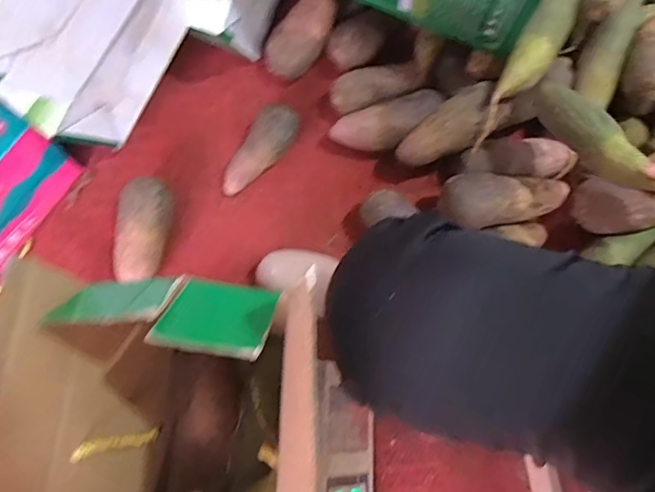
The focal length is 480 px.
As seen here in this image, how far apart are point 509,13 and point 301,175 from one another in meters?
0.36

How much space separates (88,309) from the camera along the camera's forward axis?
30.4 centimetres

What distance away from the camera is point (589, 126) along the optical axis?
1.783 ft

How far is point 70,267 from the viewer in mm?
680

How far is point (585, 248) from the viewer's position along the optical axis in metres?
0.68

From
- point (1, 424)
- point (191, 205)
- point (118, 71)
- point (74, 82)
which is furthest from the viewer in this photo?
point (191, 205)

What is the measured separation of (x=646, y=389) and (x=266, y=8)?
0.70 meters

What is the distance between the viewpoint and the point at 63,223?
70.2cm

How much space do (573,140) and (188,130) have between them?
0.56 m

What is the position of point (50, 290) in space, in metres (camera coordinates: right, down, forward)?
(-0.163, 0.026, 0.283)

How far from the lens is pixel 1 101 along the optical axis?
0.61 m

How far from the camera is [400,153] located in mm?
690

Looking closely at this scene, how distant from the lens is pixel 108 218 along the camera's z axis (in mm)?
726

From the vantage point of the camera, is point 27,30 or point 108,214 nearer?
point 27,30

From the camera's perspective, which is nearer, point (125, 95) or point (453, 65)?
point (125, 95)

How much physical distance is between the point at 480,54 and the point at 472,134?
131 millimetres

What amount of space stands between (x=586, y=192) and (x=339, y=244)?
348 millimetres

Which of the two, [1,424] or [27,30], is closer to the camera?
[1,424]

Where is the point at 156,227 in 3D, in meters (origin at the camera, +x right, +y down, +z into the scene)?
(-0.238, -0.026, 0.670)

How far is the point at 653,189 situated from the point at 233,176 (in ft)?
1.74

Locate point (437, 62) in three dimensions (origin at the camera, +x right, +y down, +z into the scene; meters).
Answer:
(0.168, -0.280, 0.733)

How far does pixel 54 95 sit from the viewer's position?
55.5 centimetres

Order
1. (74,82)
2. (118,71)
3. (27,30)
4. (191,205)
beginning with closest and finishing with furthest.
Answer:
1. (27,30)
2. (74,82)
3. (118,71)
4. (191,205)
